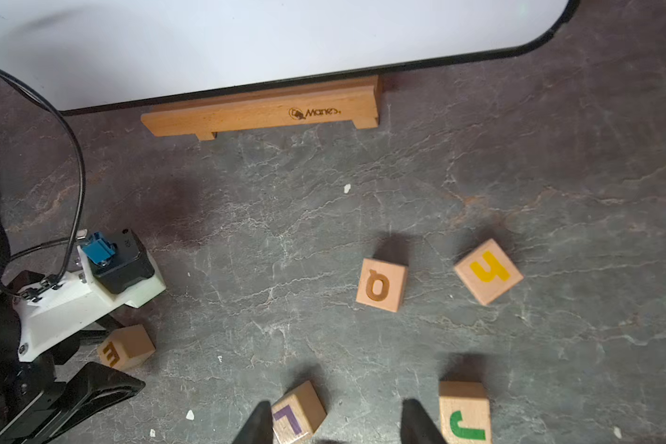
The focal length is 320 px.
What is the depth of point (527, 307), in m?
0.22
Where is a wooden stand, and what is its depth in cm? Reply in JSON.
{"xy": [344, 100], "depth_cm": 20.5}
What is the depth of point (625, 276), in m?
0.20
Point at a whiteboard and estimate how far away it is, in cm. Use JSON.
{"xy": [105, 35], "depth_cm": 21.8}
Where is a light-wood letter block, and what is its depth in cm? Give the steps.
Location: (487, 273)
Endpoints: (468, 287), (507, 257)
Span in pixels = sqrt((507 - 468)^2 + (287 - 257)^2) = 49 px
Real span ≈ 2.9 cm
Depth = focal length * real span / span in pixels = 320 * 2.9 / 49 = 18.9 cm
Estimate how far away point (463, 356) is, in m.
0.23
